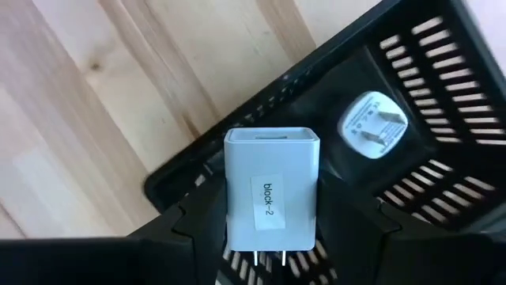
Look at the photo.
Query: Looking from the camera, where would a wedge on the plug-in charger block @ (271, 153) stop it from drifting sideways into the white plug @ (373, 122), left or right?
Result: right
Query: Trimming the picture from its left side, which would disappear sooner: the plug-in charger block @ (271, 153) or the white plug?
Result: the plug-in charger block
